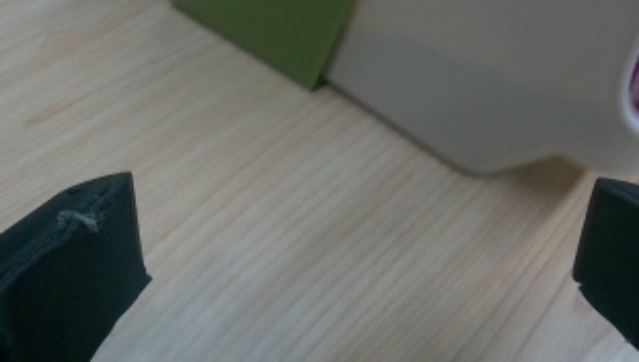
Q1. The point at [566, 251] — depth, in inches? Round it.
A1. 6 in

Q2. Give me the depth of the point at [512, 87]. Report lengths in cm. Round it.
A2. 13 cm

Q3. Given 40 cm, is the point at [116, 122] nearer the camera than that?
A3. yes

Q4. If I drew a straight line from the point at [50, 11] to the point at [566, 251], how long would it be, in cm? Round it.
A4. 31 cm

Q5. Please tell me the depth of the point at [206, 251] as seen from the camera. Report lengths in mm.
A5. 167 mm

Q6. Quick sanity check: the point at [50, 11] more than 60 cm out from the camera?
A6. no

